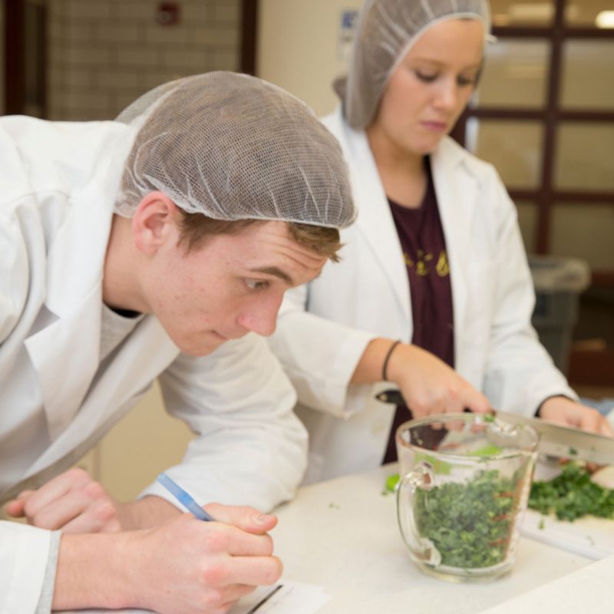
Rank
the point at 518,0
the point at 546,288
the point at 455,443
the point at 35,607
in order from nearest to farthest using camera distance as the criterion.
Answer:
the point at 35,607 → the point at 455,443 → the point at 546,288 → the point at 518,0

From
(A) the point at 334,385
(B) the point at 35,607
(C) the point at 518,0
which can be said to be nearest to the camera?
(B) the point at 35,607

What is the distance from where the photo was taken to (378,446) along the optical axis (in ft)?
5.68

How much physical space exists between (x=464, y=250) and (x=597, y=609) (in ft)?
3.56

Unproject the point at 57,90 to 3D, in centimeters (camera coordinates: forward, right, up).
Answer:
(561, -153, 133)

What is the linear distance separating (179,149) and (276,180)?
0.12m

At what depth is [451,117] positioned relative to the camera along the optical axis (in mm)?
1749

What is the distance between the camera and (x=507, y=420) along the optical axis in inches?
55.3

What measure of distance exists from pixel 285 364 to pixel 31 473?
21.5 inches

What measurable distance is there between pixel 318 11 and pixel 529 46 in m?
1.36

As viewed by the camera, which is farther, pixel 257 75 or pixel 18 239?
pixel 257 75

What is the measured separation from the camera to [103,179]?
1.15 m

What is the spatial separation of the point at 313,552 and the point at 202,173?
491mm

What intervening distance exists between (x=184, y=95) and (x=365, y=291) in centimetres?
72

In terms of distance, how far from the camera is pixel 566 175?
494cm

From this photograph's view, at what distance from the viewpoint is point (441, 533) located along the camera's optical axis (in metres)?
1.08

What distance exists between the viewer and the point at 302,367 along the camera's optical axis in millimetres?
1637

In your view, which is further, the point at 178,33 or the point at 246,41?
the point at 178,33

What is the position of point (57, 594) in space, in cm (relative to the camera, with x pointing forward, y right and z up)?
(96, -26, -30)

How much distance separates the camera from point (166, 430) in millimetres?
2336

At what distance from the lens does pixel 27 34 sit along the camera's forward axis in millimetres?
4996

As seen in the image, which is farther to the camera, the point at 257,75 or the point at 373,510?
the point at 257,75

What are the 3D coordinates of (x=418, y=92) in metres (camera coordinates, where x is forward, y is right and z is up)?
(1.70, 0.21, 0.40)
